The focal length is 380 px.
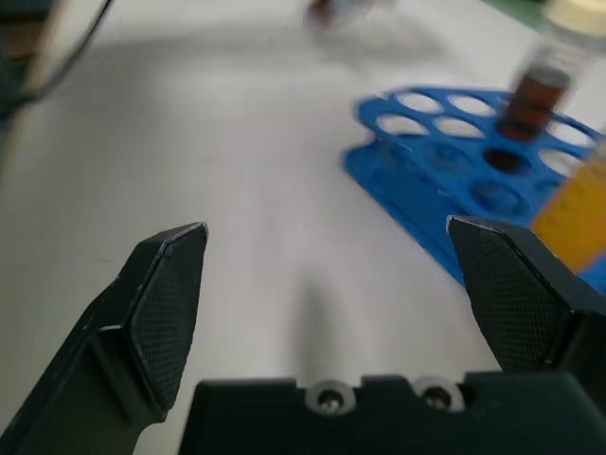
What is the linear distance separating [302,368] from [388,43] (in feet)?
1.20

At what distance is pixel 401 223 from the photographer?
221mm

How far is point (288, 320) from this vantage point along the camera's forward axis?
17.0 cm

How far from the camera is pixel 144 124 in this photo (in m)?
0.26

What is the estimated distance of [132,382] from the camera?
0.211ft

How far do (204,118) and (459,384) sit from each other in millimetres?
262

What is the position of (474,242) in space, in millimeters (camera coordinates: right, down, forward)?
(42, 3, 90)

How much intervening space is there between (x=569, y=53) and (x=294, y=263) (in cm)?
17.3

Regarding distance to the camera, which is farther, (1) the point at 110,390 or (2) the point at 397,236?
(2) the point at 397,236

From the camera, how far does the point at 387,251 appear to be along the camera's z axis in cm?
20.6

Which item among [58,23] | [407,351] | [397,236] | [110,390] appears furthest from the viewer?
[58,23]

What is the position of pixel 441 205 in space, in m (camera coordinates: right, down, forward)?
(0.076, -0.012, 0.200)

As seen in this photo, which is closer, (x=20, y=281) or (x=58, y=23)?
(x=20, y=281)

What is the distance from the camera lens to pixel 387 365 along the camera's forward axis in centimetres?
16.1

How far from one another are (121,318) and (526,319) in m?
0.07

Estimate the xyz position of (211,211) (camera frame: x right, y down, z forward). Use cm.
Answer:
(-4.9, -0.9, 21.0)

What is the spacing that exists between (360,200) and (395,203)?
2.1 centimetres

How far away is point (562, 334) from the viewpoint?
0.06m

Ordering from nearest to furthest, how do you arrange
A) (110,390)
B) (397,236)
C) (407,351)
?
(110,390) → (407,351) → (397,236)

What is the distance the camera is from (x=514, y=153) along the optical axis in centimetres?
21.7

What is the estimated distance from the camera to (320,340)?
16.5 centimetres

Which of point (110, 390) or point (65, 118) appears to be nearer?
point (110, 390)

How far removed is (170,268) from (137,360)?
2.0cm
